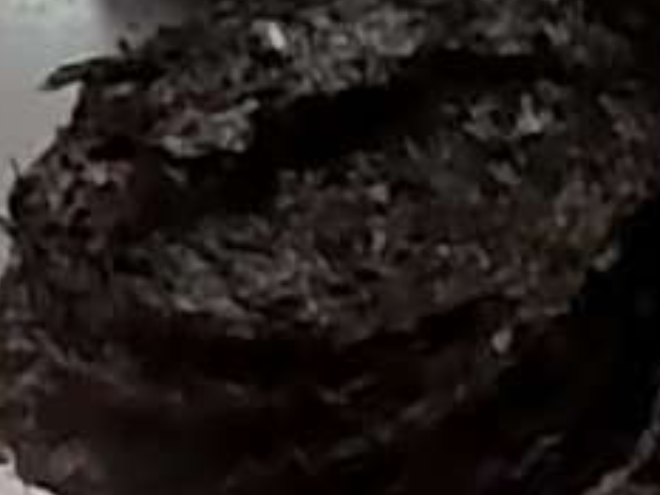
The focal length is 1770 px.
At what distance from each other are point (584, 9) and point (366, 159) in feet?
0.323

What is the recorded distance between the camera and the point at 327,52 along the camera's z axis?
52.7 cm

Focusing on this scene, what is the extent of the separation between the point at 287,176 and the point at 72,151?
0.247ft

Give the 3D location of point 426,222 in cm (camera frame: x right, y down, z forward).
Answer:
(2.7, -0.7, 48.7)

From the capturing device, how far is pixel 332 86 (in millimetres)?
525

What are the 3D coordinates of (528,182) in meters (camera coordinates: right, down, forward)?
(0.055, -0.018, 0.487)

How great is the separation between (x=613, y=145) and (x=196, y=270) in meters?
0.122

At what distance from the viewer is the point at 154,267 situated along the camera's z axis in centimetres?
49.2

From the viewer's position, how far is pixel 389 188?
0.500m

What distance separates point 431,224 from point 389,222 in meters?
0.012

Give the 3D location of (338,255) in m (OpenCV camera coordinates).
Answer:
(0.002, 0.002, 0.481)

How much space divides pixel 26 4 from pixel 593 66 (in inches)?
19.82

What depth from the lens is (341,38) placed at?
0.528 meters

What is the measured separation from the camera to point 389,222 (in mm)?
488

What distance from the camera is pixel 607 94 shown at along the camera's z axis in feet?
1.721

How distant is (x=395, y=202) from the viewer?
49.5 cm

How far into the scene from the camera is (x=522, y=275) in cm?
47.0
